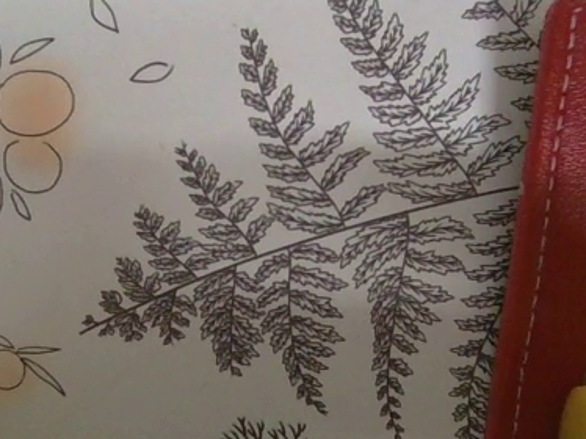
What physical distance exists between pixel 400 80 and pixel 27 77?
60 mm

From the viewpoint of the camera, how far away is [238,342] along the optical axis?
0.322ft

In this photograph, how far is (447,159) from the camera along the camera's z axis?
0.098 meters

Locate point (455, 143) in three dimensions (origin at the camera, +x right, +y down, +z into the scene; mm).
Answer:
(25, -12, 98)

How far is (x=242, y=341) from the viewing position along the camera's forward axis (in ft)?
0.322

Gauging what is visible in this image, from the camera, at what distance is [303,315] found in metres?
0.098

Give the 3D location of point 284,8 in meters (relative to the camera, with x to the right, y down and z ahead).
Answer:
(-0.001, -0.033, 0.096)

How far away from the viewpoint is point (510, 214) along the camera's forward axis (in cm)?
9.9

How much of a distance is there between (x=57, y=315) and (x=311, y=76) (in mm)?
56

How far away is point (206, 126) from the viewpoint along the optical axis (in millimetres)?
96

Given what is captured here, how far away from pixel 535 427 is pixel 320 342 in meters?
0.035

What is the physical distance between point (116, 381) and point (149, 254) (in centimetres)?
2.1

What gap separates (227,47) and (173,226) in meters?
0.030

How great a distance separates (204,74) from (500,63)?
0.154 feet

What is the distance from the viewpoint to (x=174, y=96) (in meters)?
0.096

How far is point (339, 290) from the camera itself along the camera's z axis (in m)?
0.098

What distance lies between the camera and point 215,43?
0.096 meters

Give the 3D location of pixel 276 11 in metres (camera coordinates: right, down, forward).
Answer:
(-0.003, -0.033, 0.096)
